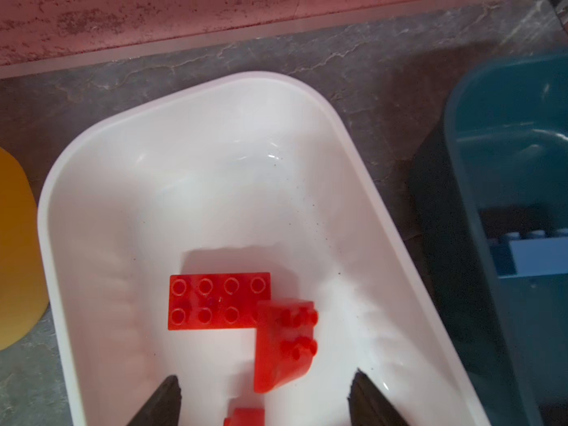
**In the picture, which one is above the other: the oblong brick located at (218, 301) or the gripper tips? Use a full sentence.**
In the picture, the oblong brick located at (218, 301) is above the gripper tips.

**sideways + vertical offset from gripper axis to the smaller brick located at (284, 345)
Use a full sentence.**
The alignment correction needed for the smaller brick located at (284, 345) in gripper coordinates is 13mm right and 27mm down.

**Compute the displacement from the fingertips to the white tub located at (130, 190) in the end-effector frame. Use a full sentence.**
To bring the fingertips to the white tub located at (130, 190), the gripper must move 84mm left, 32mm up and 112mm forward.

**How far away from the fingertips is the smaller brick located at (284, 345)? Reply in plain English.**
Straight-line range from the fingertips to the smaller brick located at (284, 345): 53mm.

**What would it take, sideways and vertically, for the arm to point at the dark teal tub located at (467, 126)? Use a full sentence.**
In the wrist camera view, aligning the jaws with the dark teal tub located at (467, 126) takes a move of 152mm right and 65mm up.

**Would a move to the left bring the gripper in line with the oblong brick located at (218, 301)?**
Yes

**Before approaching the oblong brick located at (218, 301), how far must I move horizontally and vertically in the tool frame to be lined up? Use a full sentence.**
Aligning the claw with the oblong brick located at (218, 301) in the gripper frame takes 25mm left and 21mm down.

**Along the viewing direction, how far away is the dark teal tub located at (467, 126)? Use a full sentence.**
The distance from the camera to the dark teal tub located at (467, 126) is 198mm.

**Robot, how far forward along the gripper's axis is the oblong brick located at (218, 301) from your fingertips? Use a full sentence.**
The remaining forward travel before the fingers are even with the oblong brick located at (218, 301) is 71mm.

